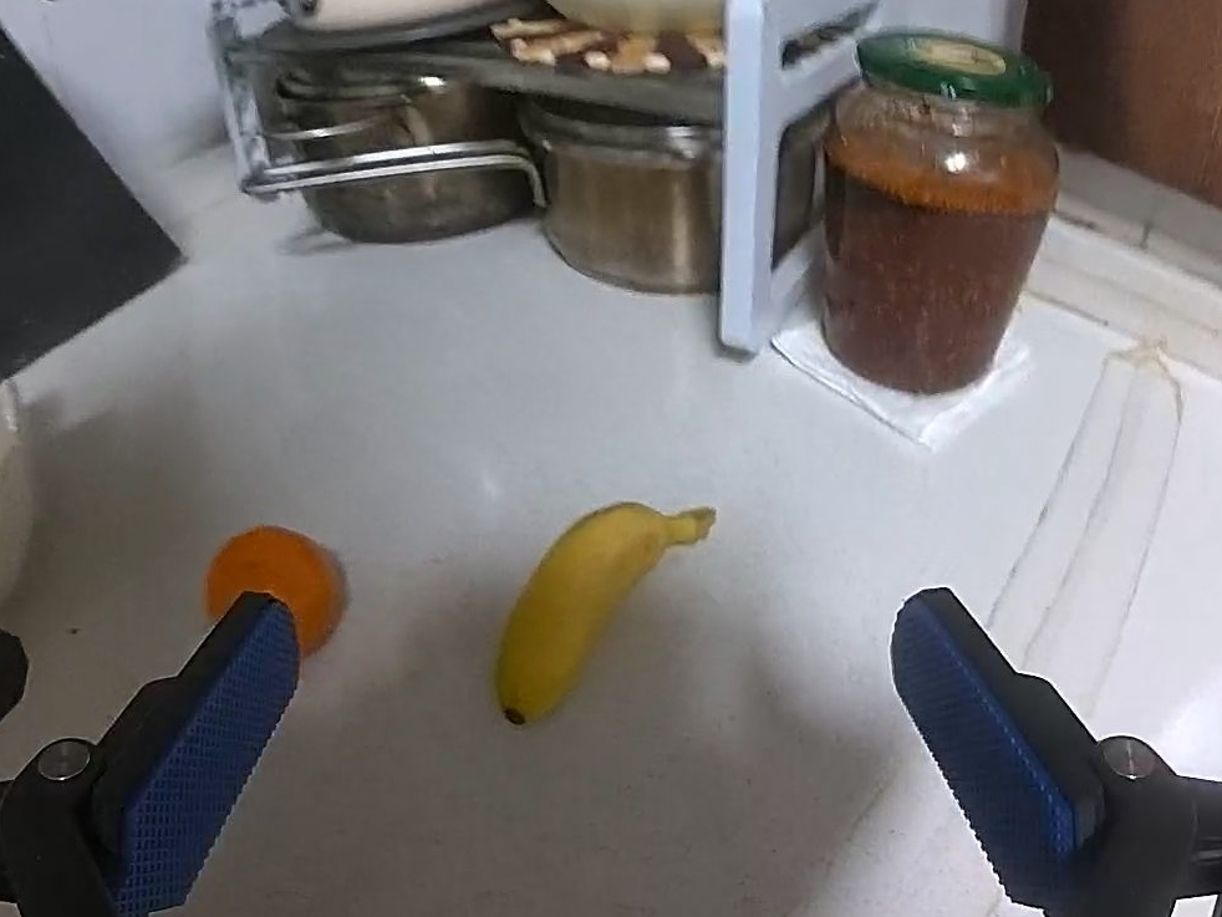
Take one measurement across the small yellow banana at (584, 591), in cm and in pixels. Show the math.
True size ≈ 3.0 cm
Endpoints: (543, 555), (614, 617)
Size in the image = √((614 - 543)² + (617 - 555)²) = 94 px
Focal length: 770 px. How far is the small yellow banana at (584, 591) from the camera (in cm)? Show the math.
Depth = focal length × true size / size in the image = 770 × 3.0 / 94 = 24.6 cm
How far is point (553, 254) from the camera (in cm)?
44.7
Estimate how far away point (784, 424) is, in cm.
32.1
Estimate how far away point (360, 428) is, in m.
0.332
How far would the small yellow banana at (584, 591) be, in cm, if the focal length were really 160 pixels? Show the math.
Depth = focal length × true size / size in the image = 160 × 3.0 / 94 = 5.1 cm
